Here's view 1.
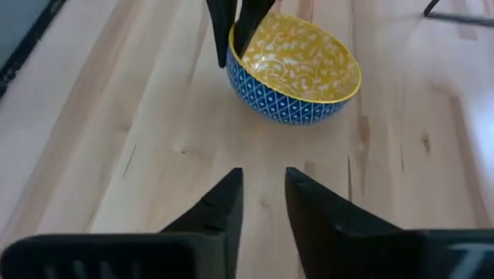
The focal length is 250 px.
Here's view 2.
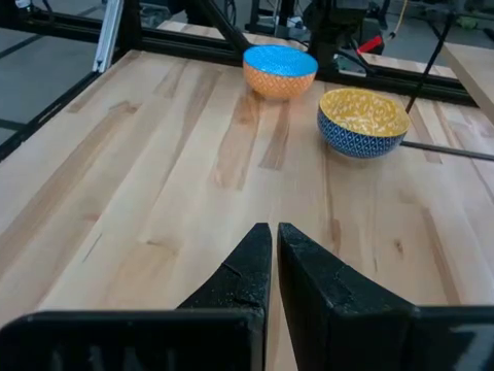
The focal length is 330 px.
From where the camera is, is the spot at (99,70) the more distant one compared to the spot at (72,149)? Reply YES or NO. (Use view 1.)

YES

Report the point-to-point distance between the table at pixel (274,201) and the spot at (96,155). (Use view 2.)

approx. 218 mm

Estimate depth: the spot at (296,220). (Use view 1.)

approx. 92 mm

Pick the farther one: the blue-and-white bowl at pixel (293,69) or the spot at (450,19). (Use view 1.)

the spot at (450,19)

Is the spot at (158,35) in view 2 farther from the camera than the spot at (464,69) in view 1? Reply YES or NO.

YES

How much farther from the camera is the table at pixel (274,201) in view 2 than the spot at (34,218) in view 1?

164 mm

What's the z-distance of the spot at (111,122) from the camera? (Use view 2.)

approx. 451 mm

